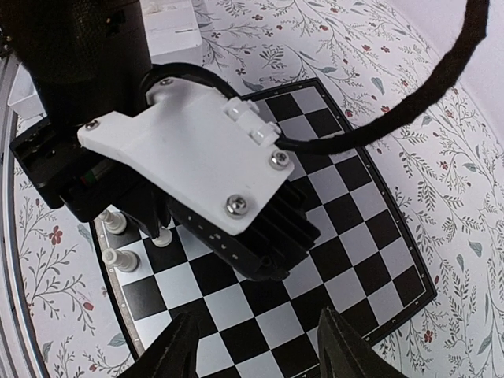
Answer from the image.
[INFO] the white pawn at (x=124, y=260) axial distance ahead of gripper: 85 mm
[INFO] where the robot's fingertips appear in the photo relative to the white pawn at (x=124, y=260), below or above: below
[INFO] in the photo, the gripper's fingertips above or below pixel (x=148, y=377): above
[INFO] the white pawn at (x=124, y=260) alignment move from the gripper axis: left: 102 mm and down: 45 mm
